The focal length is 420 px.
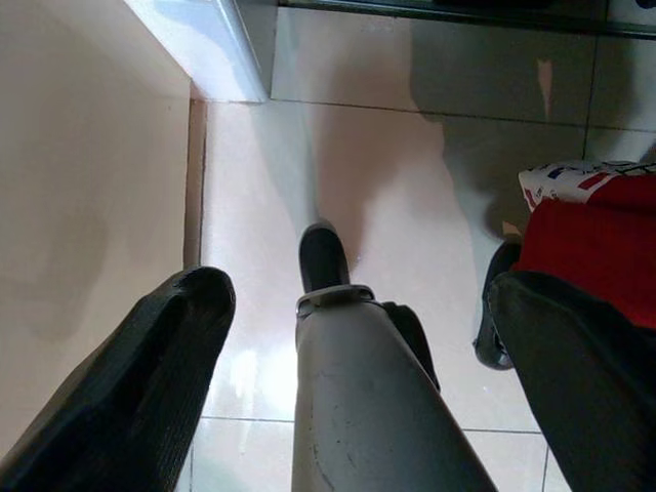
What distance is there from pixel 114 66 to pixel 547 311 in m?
0.369

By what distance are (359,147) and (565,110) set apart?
310 millimetres

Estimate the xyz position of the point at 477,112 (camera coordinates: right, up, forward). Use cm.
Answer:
(21.0, 19.3, 59.9)

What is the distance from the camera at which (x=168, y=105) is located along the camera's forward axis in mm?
463

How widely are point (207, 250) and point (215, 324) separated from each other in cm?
54.2

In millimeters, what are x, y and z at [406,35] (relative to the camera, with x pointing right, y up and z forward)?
(105, 297, 583)

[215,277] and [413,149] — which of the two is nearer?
[215,277]

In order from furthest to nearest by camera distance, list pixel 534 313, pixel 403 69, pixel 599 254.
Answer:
pixel 403 69, pixel 599 254, pixel 534 313

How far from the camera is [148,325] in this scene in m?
0.069

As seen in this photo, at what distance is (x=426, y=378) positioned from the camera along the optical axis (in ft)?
0.604

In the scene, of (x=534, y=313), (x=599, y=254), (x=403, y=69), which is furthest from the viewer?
(x=403, y=69)

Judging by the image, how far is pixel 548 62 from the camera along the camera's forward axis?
1.957ft

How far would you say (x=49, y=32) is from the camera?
24.9 centimetres

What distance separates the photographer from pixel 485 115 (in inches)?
23.62

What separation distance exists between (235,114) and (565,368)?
584mm

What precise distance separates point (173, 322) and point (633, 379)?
0.074 metres

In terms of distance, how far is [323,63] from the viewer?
23.00 inches

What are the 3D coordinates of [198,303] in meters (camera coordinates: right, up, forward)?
(-0.027, -0.012, 0.083)

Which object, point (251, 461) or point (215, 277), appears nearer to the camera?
point (215, 277)

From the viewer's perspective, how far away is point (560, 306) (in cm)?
7.6

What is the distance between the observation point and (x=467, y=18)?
583 mm

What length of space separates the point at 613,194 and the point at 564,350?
335 millimetres
